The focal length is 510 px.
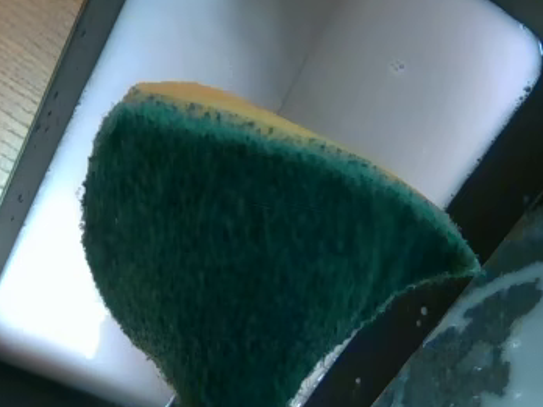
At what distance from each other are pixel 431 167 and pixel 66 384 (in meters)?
0.211

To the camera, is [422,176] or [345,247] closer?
[345,247]

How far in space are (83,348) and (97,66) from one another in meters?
0.137

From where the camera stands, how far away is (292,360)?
7.1cm

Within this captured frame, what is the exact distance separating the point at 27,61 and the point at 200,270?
17.5 centimetres

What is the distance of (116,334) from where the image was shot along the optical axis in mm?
245

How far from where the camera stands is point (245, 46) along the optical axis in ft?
0.694

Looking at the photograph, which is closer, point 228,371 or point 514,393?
point 228,371

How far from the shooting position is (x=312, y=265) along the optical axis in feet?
0.223

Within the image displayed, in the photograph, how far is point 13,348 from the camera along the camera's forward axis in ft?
0.775

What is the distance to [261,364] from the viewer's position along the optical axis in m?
0.069

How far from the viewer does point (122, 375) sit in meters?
0.253

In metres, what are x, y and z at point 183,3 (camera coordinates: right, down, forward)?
(-0.035, -0.078, 0.202)

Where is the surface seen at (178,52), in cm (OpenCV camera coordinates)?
(-3.8, -6.1, 20.7)

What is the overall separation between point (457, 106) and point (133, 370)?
202 mm

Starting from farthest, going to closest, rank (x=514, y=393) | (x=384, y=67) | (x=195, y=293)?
(x=514, y=393) → (x=384, y=67) → (x=195, y=293)

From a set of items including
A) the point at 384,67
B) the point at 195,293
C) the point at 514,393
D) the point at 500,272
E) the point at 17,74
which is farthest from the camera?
the point at 514,393

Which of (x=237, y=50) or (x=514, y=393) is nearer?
(x=237, y=50)

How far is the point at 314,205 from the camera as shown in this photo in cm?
6.8

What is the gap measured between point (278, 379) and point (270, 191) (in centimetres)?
2.7

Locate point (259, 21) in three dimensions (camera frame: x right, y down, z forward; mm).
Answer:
(-5, -73, 210)

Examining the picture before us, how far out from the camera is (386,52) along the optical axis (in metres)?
0.223
